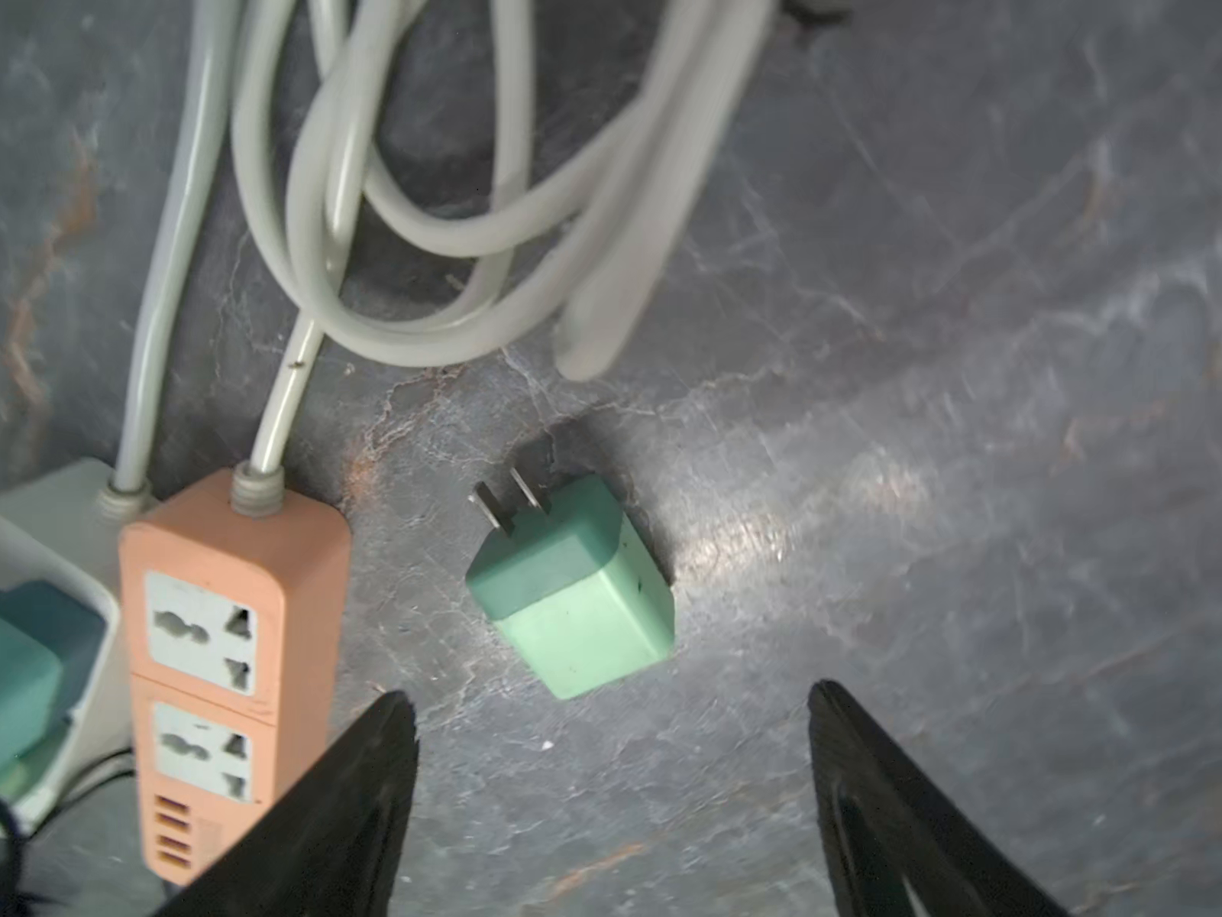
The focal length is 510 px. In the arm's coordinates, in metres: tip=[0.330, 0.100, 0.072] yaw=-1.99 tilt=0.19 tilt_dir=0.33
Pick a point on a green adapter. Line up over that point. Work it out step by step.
Green adapter: pixel (565, 581)
Spot straight below the gripper: (629, 608)
Error right in the picture ≈ -0.017 m
Error up in the picture ≈ 0.007 m
Picture right, in the arm's axes = (cos(yaw), sin(yaw)) = (cos(-1.99), sin(-1.99)) = (-0.407, -0.913)
Picture up, in the arm's axes = (-sin(yaw), cos(yaw)) = (0.913, -0.407)
Move = error right × picture right + error up × picture up = -0.017 × (-0.407, -0.913) + 0.007 × (0.913, -0.407) = (0.013, 0.013) m
New position = tip + move = (0.330, 0.100) + (0.013, 0.013) = (0.343, 0.113) m
Length of the move = √(0.013² + 0.013²) = 0.018 m
Lined up to begin with (within 0.02 m)? 0.018 < 0.02, so yes
